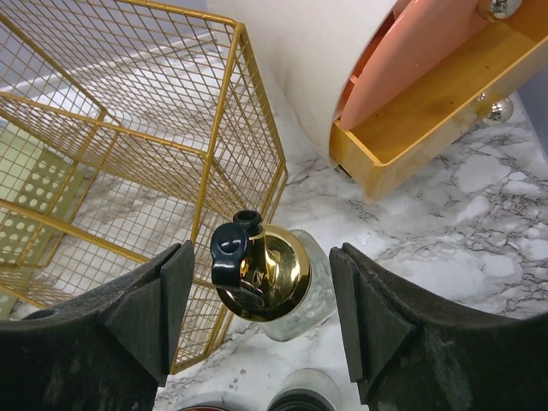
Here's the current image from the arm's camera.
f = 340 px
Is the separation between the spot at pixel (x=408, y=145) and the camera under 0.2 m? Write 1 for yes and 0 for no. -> 0
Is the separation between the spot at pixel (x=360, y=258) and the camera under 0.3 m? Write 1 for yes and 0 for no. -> 1
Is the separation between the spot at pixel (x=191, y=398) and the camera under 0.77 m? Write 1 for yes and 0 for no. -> 1
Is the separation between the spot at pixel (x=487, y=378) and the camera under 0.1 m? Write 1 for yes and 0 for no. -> 1
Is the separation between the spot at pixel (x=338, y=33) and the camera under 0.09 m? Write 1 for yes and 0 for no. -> 0
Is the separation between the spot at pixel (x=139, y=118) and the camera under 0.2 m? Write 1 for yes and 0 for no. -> 0
